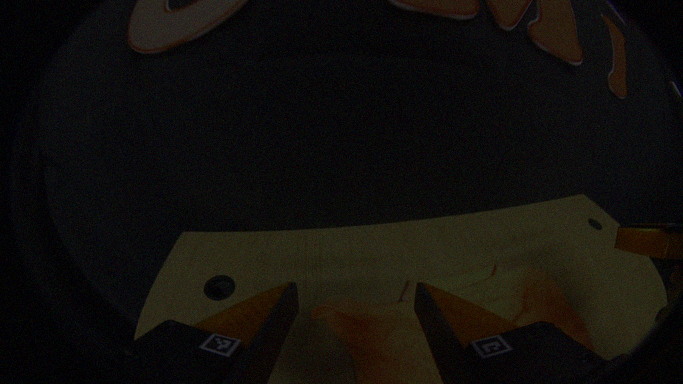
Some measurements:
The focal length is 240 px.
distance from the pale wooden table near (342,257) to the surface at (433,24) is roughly 40 cm
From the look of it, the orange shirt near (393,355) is 20 cm from the camera.
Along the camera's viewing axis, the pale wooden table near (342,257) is 36 cm out.
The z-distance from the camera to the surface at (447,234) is 38 cm.
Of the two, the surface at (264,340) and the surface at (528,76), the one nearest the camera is the surface at (264,340).
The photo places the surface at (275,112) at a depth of 27 cm.
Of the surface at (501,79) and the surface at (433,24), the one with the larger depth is the surface at (501,79).
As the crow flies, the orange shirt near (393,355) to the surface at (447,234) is 26 cm.
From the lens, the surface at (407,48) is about 21 cm away.
